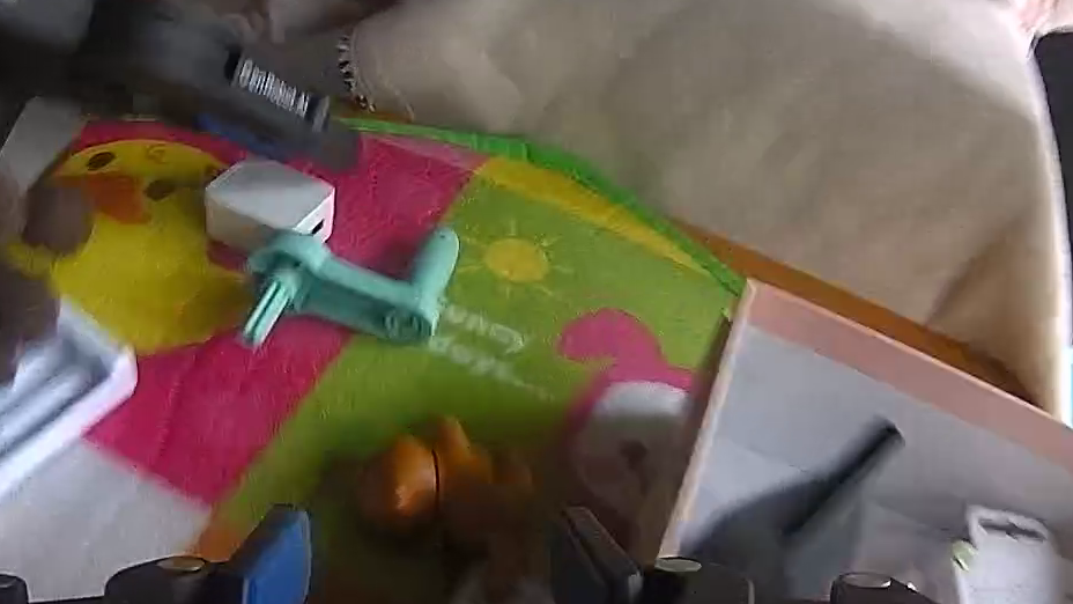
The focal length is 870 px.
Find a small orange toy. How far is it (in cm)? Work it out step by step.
Location: (443, 481)
Endpoints: (381, 452), (530, 545)
Size in pixels = √((530 - 381)² + (545 - 452)²) = 176 px
Physical size ≈ 4.9 cm
Depth = focal length × physical size / size in pixels = 870 × 4.9 / 176 = 24.2 cm
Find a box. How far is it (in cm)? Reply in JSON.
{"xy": [796, 382], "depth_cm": 25.5}
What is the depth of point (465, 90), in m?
0.393
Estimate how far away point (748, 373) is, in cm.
26.0
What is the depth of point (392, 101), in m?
0.401
